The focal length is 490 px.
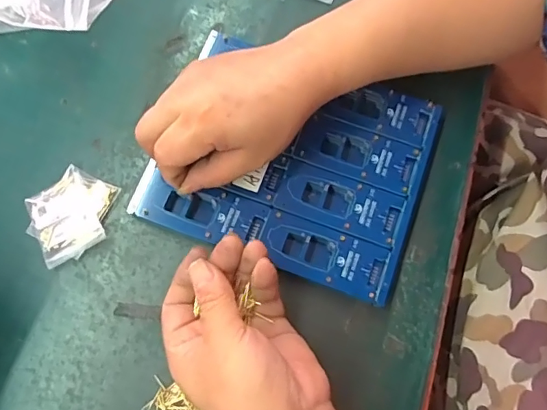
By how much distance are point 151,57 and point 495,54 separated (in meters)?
0.274

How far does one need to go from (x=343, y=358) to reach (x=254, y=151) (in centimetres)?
15.5

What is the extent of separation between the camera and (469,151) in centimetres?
39.0

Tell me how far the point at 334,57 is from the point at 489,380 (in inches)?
8.91

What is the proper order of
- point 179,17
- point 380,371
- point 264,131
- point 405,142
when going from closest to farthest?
point 264,131 < point 380,371 < point 405,142 < point 179,17

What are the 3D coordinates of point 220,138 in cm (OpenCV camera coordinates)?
(-3.3, -4.1, 30.3)

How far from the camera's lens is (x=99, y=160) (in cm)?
37.9

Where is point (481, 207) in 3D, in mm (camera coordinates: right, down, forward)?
(186, 2, 440)

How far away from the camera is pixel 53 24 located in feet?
1.027

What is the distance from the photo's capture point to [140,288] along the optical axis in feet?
1.155

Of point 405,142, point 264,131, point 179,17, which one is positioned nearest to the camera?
point 264,131

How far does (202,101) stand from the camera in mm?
298

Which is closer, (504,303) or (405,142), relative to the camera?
(504,303)

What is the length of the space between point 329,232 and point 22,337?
0.227 m

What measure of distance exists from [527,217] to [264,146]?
0.190 meters

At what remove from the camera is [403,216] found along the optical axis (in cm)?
35.9

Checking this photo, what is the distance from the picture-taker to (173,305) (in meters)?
0.314

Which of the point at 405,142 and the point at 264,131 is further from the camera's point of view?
the point at 405,142

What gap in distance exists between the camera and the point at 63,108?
1.277 ft

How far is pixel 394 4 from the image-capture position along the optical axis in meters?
0.334

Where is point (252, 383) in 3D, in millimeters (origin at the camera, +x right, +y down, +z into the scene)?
(-11, 95, 263)

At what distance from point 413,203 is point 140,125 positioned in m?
0.201

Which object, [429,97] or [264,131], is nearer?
[264,131]
